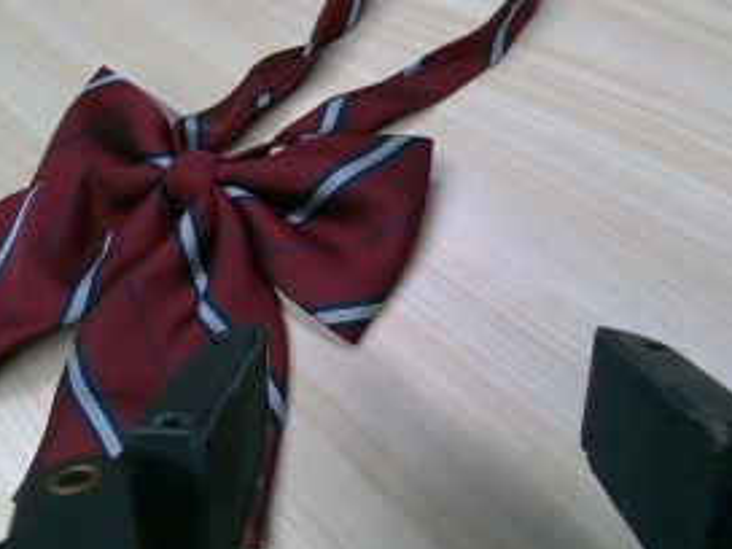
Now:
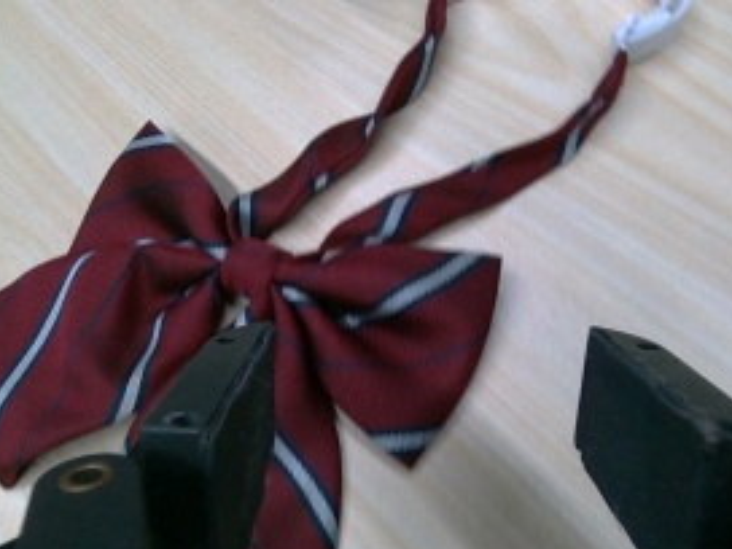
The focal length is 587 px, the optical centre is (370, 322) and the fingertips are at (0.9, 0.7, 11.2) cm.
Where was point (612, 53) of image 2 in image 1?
out of view
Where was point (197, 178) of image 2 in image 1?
[146, 103]
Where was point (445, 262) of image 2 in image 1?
[377, 146]
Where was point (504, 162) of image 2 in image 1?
[435, 62]
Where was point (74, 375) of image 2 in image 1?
[27, 286]
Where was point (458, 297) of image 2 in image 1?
[391, 173]
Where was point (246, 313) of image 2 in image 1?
[191, 216]
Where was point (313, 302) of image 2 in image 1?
[255, 198]
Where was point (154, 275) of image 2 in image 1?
[105, 192]
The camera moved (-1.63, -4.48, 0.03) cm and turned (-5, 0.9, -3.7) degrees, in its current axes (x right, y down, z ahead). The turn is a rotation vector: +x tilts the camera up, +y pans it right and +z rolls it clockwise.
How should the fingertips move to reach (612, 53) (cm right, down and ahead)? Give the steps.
Match in image 1: out of view, so can't triangulate
Depth by eye ≈ 17.8 cm
Right of the camera = (x - centre x) × depth / focal length = (612 - 370) × 17.8 / 587 = 7.3 cm
Down from the camera = (y - centre y) × depth / focal length = (53 - 322) × 17.8 / 587 = -8.2 cm
Offset = (right, down, depth) - fingertips = (7.3, -8.2, 17.8) - (0.9, 0.7, 11.2) = (6.4, -8.9, 6.6) cm
Between the fingers? no
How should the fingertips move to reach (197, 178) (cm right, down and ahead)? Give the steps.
Match in image 1: (146, 103)
Lens distortion: small
With the camera's turn undone = (146, 103) rotated by (5, -0.9, 3.7) degrees = (143, 26)
Shift in y = 26 - 178 = -152 px
Pixels from centre = 26 - 322 = -296 px
Depth = (focal length × move down - pixels from centre × move ahead) / shift = (587 × (-4.48) - (-296) × 0.03) / (-152) = (-2629.76 - (-8.88)) / (-152) = -2620.88 / (-152) = 17.2 cm
Right of the camera = (x - centre x) × depth / focal length = (197 - 370) × 17.2 / 587 = -5.1 cm
Down from the camera = (y - centre y) × depth / focal length = (178 - 322) × 17.2 / 587 = -4.2 cm
Offset = (right, down, depth) - fingertips = (-5.1, -4.2, 17.2) - (0.9, 0.7, 11.2) = (-6.0, -4.9, 6.0) cm
Between the fingers? no
